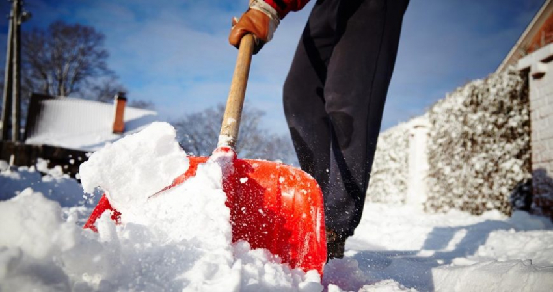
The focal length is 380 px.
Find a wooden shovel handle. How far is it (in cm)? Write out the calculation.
Position in the image: (237, 93)
Edges: (226, 146), (248, 34)
Size in the image = sqrt((248 - 226)**2 + (146 - 34)**2) = 114 px
Actual size ~ 35.8 cm
Depth = focal length * actual size / size in the image = 380 * 35.8 / 114 = 119.3 cm
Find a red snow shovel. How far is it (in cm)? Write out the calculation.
Position in the image: (261, 192)
Edges: (220, 130), (320, 272)
Size in the image = sqrt((320 - 220)**2 + (272 - 130)**2) = 174 px
Actual size ~ 47.8 cm
Depth = focal length * actual size / size in the image = 380 * 47.8 / 174 = 104.4 cm
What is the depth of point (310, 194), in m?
1.044
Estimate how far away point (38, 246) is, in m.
0.733
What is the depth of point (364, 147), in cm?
124.8
